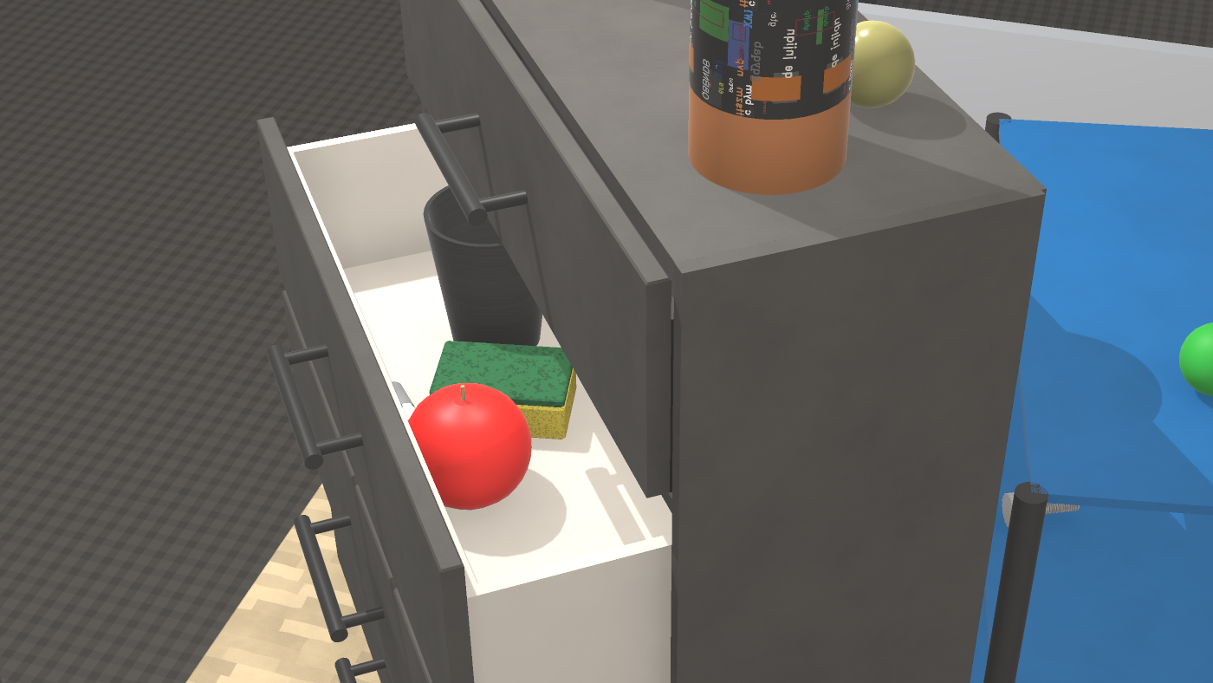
Q1. Give me the depth of the point at (1047,243).
A1. about 116.1 cm

Q2. What's the depth to the ball at (880,64)?
A2. about 86.3 cm

Q3. please estimate depth for the point at (425,350)
A3. about 119.8 cm

